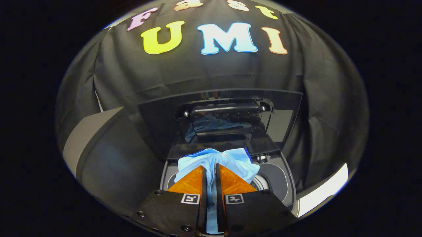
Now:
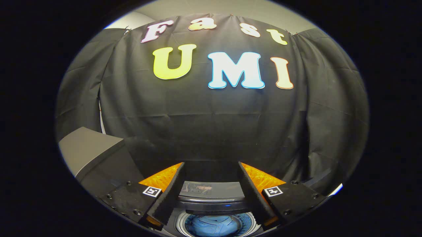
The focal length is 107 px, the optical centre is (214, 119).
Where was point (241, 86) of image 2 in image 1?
[233, 50]
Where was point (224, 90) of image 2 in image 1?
[217, 55]
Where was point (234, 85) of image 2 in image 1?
[226, 49]
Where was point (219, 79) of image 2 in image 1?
[211, 46]
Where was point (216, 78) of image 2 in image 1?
[208, 45]
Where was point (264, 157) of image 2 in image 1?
hidden
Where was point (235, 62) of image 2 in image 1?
[225, 31]
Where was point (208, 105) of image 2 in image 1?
[205, 67]
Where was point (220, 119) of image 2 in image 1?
[217, 77]
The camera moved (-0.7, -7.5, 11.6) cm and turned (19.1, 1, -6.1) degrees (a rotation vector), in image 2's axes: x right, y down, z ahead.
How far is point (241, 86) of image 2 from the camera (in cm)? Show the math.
Match in image 1: (233, 50)
Lens distortion: too large to triangulate
Estimated depth ≈ 52.3 cm
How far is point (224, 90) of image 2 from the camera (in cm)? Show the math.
Match in image 1: (217, 55)
Lens distortion: too large to triangulate
Estimated depth ≈ 53.1 cm
